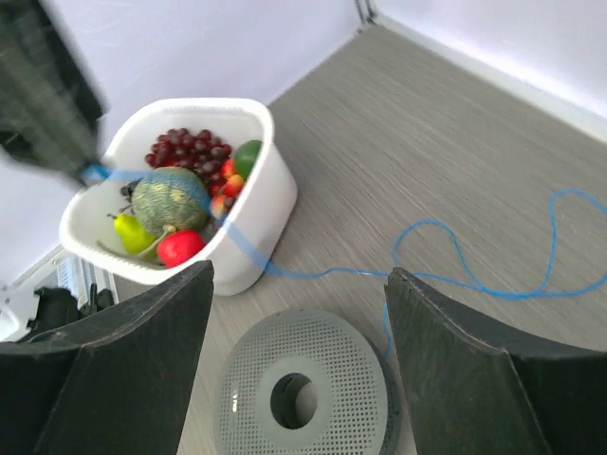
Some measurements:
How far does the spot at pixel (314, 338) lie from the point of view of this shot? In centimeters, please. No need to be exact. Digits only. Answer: 41
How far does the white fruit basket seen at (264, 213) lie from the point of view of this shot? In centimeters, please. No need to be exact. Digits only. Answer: 50
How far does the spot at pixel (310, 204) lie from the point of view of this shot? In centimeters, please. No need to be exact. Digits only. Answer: 59
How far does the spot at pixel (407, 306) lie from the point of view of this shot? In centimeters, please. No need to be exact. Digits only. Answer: 12
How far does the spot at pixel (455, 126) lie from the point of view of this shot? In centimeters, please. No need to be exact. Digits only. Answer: 54
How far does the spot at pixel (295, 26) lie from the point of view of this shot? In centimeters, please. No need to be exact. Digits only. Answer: 74
